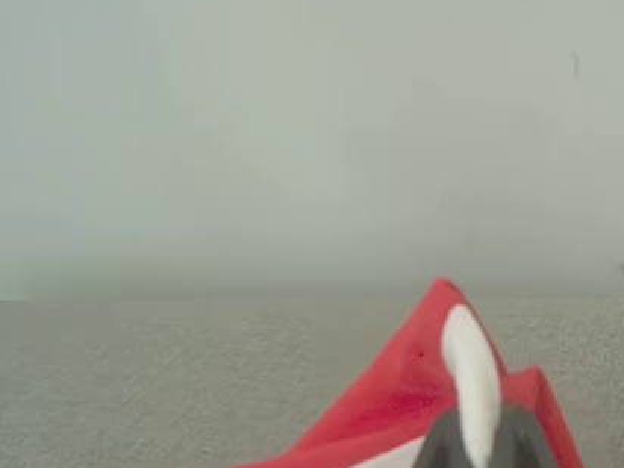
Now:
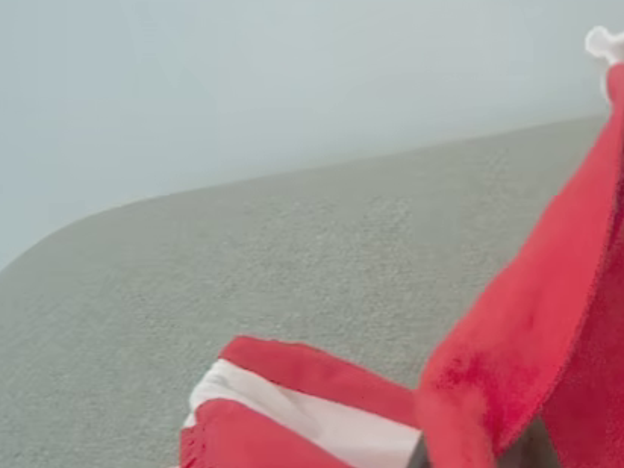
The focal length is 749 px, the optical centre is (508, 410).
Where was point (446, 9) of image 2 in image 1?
[238, 134]
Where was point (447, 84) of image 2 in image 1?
[246, 207]
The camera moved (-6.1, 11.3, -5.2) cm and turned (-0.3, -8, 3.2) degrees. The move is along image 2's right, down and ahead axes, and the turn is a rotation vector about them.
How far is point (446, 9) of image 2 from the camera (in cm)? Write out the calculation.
Match in image 1: (238, 134)
Lens distortion: small
With the camera's turn undone = (238, 134) rotated by (0.3, 8, -3.2) degrees = (337, 153)
Parallax in y = 153 - 9 = 144 px
Pixels from centre = 153 - 410 = -257 px
Depth = (focal length · move down - pixels from centre · move ahead) / parallax = (749 · 11.3 - (-257) · (-5.2)) / 144 = (8463.7 - 1336.4) / 144 = 7127.3 / 144 = 49.5 cm
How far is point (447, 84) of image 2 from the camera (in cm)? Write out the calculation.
Match in image 1: (246, 207)
Lens distortion: small
With the camera's turn undone = (246, 207) rotated by (0.3, 8, -3.2) degrees = (348, 222)
Parallax in y = 222 - 84 = 138 px
Pixels from centre = 222 - 410 = -188 px
Depth = (focal length · move down - pixels from centre · move ahead) / parallax = (749 · 11.3 - (-188) · (-5.2)) / 138 = (8463.7 - 977.6) / 138 = 7486.1 / 138 = 54.2 cm
